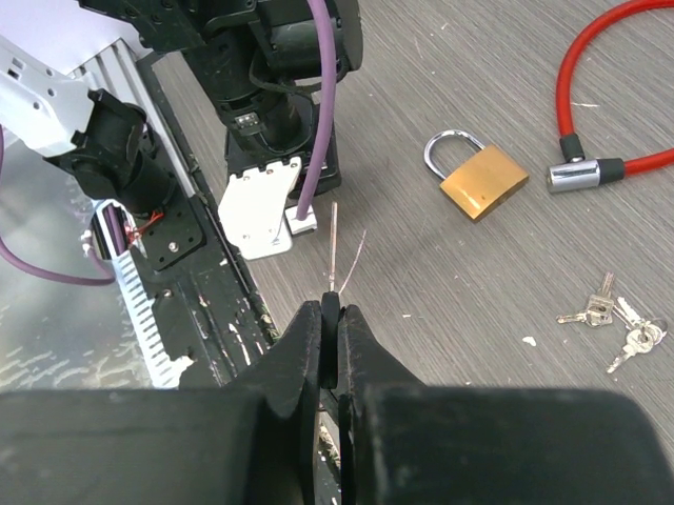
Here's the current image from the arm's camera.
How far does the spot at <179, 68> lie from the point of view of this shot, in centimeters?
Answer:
63.6 cm
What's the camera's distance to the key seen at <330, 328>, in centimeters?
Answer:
11.9 cm
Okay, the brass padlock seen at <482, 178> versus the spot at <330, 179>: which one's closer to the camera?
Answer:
The spot at <330, 179>
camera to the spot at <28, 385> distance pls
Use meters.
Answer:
0.506 m
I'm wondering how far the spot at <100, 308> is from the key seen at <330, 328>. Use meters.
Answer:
0.483 m
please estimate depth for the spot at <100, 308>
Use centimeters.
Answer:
51.8 cm
